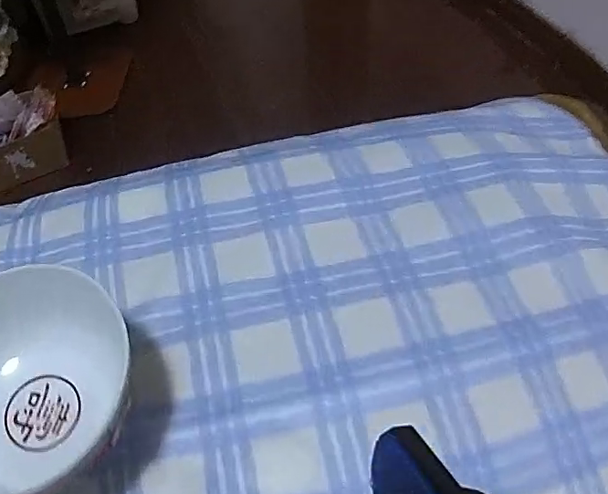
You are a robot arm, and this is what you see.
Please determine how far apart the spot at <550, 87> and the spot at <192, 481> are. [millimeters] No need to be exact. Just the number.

1296

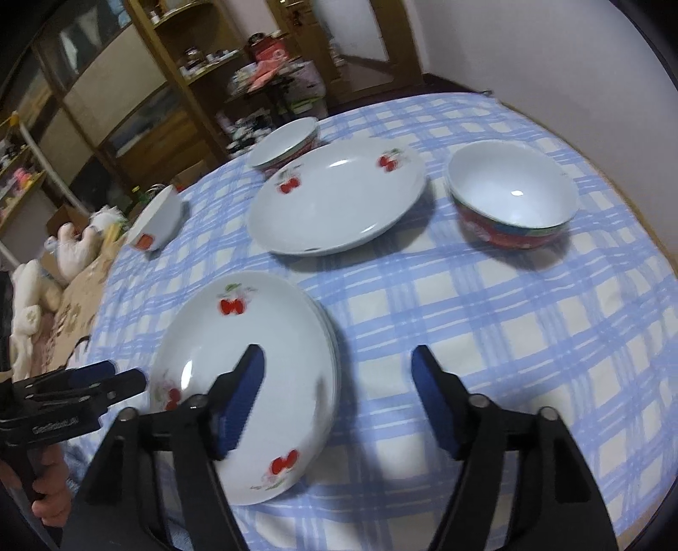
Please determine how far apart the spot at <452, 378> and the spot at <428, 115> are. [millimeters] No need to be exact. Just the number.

394

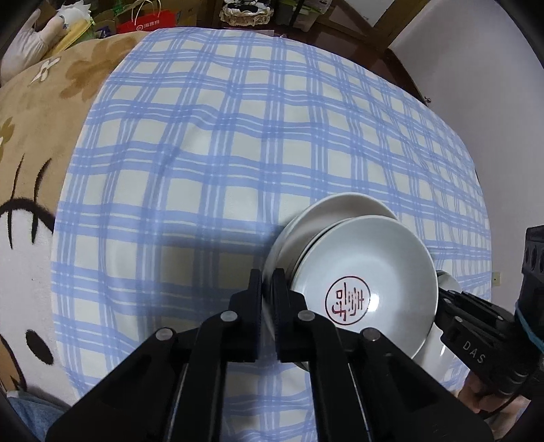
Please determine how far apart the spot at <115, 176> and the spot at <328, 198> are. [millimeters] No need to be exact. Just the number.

174

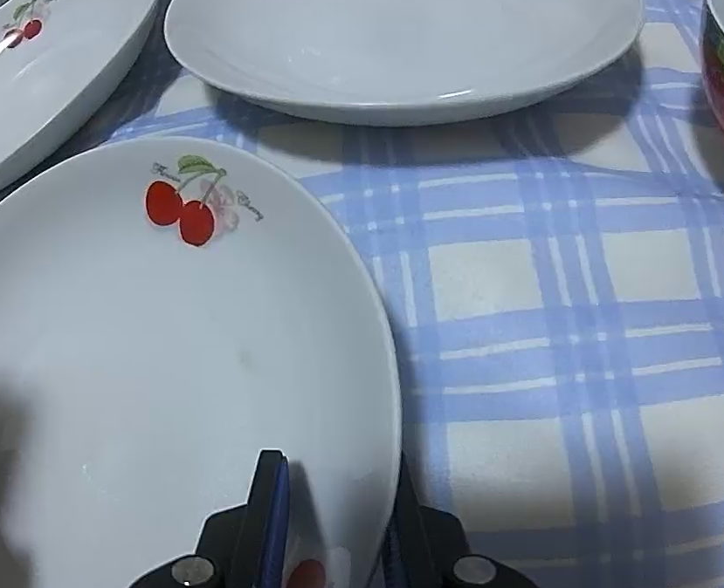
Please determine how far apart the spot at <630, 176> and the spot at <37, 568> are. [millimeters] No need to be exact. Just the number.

223

